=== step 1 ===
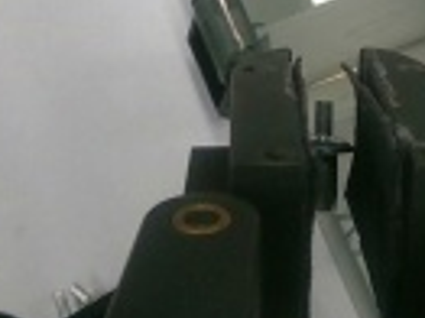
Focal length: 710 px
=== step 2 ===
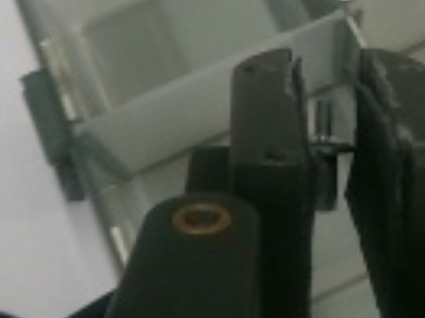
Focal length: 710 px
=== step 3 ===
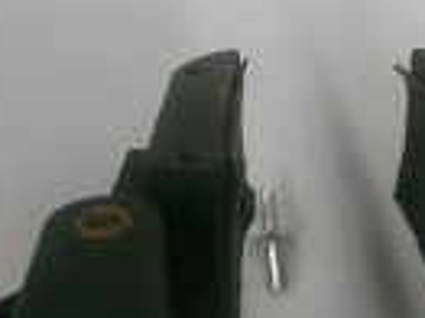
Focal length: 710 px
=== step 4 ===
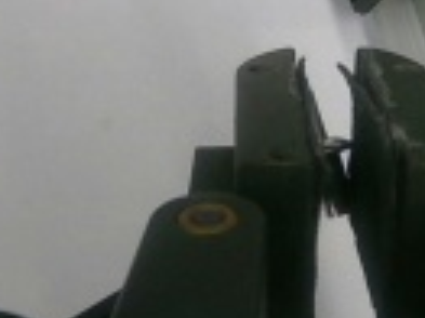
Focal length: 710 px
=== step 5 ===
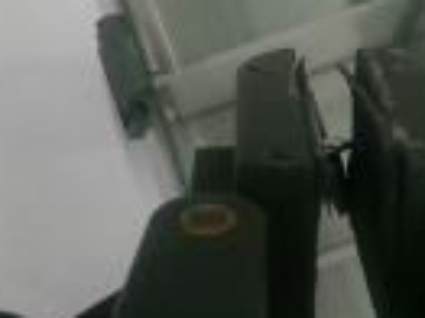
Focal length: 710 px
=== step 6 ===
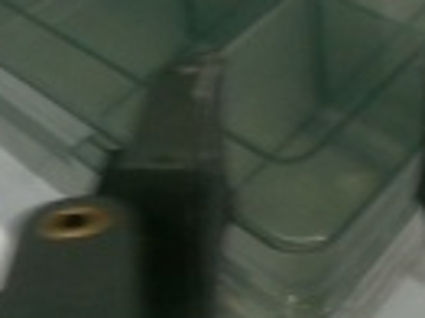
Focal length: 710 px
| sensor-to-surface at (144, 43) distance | 19.9 centimeters |
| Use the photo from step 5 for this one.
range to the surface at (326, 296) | 18.7 centimeters |
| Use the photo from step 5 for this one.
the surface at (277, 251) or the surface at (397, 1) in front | the surface at (277, 251) |
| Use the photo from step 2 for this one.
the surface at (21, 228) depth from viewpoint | 19.3 centimeters |
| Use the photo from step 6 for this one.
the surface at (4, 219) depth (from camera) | 18.4 centimeters |
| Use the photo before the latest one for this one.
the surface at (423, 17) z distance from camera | 15.7 centimeters |
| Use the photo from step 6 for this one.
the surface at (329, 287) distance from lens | 11.4 centimeters |
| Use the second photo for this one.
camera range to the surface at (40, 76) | 16.3 centimeters |
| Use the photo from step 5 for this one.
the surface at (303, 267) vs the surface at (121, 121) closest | the surface at (303, 267) |
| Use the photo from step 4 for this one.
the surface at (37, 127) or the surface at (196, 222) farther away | the surface at (37, 127) |
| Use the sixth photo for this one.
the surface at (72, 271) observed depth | 6.7 centimeters |
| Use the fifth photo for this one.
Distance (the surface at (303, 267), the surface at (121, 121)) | 10.8 centimeters |
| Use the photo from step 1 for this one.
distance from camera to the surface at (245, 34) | 16.4 centimeters |
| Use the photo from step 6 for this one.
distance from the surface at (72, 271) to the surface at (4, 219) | 12.4 centimeters |
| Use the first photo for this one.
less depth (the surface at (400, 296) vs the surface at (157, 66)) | the surface at (400, 296) |
